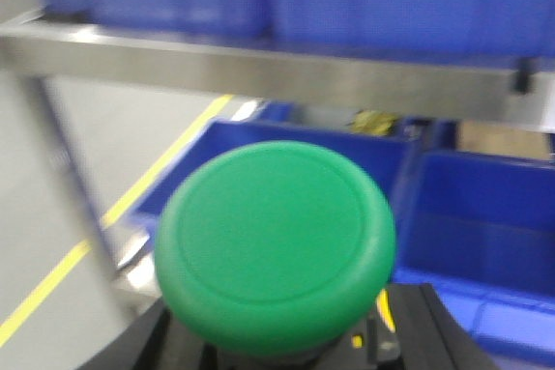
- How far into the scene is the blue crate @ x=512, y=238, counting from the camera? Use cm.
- 97.7 cm, roughly.
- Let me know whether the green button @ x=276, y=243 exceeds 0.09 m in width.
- no
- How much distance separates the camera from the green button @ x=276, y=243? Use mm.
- Looks like 80 mm.
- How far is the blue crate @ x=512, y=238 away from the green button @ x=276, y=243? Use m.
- ~1.004 m
